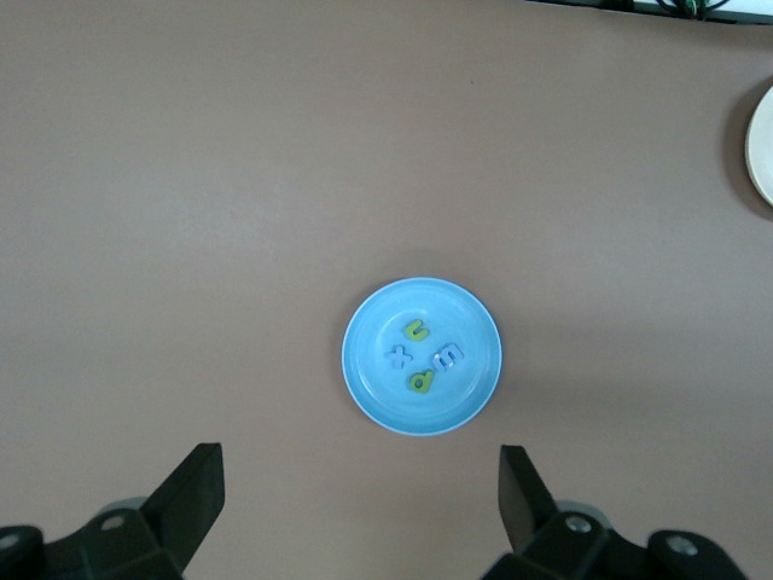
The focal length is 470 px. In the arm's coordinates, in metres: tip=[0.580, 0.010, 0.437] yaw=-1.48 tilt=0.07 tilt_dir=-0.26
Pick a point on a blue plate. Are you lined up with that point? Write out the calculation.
Blue plate: at (365, 351)
Where the gripper would land: (374, 337)
Error right in the picture ≈ -0.013 m
Error up in the picture ≈ -0.018 m
Picture right, in the arm's axes = (cos(yaw), sin(yaw)) = (cos(-1.48), sin(-1.48)) = (0.091, -0.996)
Picture up, in the arm's axes = (-sin(yaw), cos(yaw)) = (0.996, 0.091)
Move = error right * picture right + error up * picture up = -0.013 * (0.091, -0.996) + (-0.018) * (0.996, 0.091) = (-0.019, 0.011) m
New position = tip + move = (0.580, 0.010) + (-0.019, 0.011) = (0.561, 0.021) m
Distance to move = sqrt((-0.019)^2 + 0.011^2) = 0.022 m
Lined up (within 0.02 m)? 0.022 >= 0.02, so no
